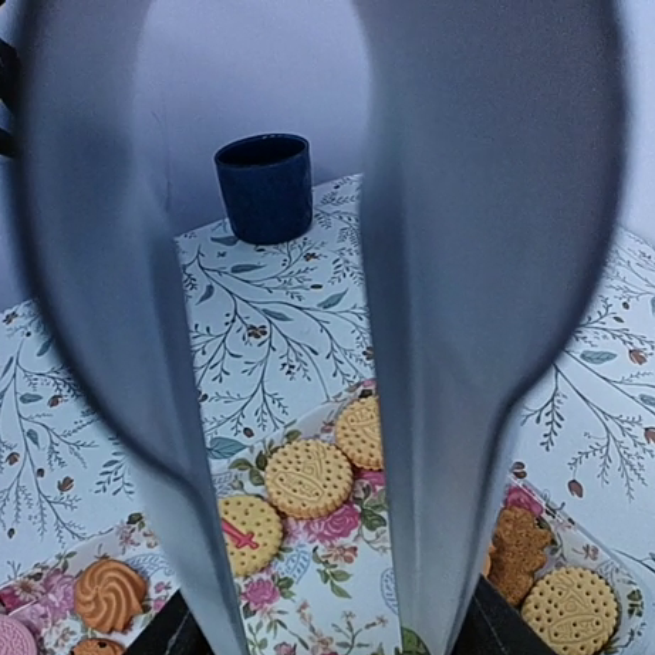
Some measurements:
Query: Swinging the camera right or left would put the flowered tray at (37, 597) closer to the centre of view. Which is it?
Result: left
Query: Compared with the left side of the image, does the right side show more or less of the flowered tray at (37, 597)?
Result: less
